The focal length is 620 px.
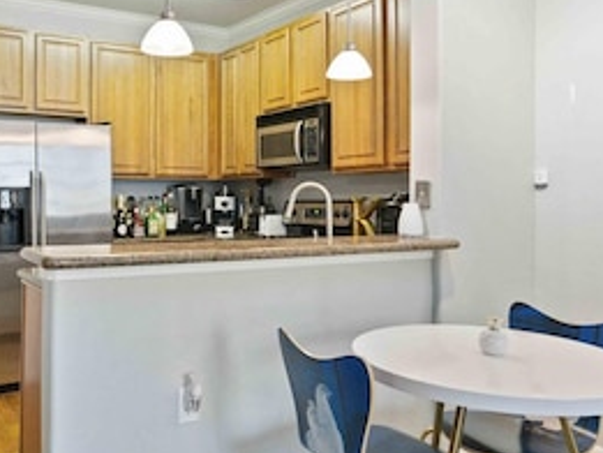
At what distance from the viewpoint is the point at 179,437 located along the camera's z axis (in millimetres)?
2110

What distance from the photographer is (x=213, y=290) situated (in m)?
2.16

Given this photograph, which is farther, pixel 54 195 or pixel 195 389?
pixel 54 195

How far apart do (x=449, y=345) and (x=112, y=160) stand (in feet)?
10.4

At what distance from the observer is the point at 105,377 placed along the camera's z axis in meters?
1.93

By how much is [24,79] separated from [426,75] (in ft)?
9.20

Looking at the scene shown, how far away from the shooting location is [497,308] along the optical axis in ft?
10.1

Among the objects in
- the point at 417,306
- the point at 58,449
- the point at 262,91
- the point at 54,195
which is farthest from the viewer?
the point at 262,91

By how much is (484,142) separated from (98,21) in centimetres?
318

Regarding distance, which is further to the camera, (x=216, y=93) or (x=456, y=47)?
(x=216, y=93)

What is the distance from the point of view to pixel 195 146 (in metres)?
4.98

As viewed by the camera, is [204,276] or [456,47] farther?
[456,47]

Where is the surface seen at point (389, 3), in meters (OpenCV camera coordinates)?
(0.45, -1.23, 3.47)

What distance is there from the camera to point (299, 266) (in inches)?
93.5

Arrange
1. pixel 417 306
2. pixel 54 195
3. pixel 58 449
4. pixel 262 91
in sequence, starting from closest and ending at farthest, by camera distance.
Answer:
pixel 58 449, pixel 417 306, pixel 54 195, pixel 262 91

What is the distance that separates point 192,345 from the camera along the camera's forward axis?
83.5 inches

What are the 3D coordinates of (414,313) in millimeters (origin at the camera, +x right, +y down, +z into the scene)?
(459, 367, 2786)

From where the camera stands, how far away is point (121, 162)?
15.1 feet

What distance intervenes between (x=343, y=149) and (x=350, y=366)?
93.4 inches

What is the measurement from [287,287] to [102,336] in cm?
73

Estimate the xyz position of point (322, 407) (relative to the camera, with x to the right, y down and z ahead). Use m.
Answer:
(0.04, 0.49, 1.71)

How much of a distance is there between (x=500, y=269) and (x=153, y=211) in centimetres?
286

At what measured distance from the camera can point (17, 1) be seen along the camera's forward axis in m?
4.24
